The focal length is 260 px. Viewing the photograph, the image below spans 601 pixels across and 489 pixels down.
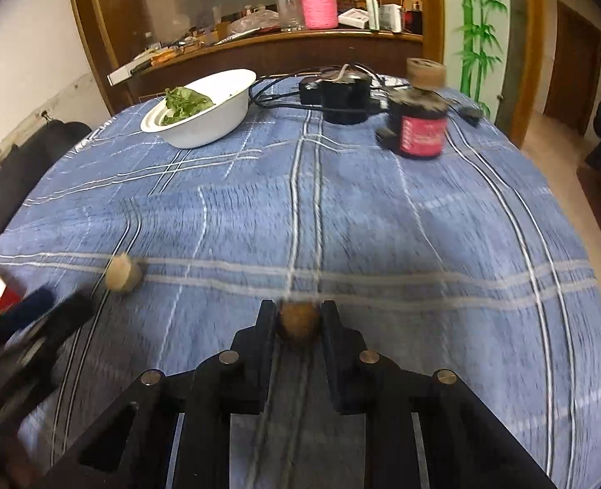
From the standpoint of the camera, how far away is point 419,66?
0.483 feet

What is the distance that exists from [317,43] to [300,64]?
0.073m

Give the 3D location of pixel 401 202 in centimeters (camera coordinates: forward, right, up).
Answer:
(16.8, 7.1, 2.9)

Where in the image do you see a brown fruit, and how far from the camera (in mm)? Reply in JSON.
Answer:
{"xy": [298, 324], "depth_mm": 105}

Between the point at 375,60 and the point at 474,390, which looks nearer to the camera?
the point at 474,390

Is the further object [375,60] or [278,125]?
[375,60]

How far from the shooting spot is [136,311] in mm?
141

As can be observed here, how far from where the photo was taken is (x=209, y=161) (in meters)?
0.246

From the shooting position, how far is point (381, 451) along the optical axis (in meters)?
0.040

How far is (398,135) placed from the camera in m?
0.201

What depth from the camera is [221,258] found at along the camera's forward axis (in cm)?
16.1

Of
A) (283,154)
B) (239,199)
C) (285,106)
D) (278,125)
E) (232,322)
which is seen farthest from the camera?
(285,106)

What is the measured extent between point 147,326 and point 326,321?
0.112 m

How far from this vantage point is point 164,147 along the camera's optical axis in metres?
0.290

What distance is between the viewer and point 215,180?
0.697ft

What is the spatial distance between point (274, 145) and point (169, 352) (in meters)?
0.202

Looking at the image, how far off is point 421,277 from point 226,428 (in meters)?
0.117

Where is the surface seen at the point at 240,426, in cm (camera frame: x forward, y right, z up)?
(9.6, -2.8, -8.5)
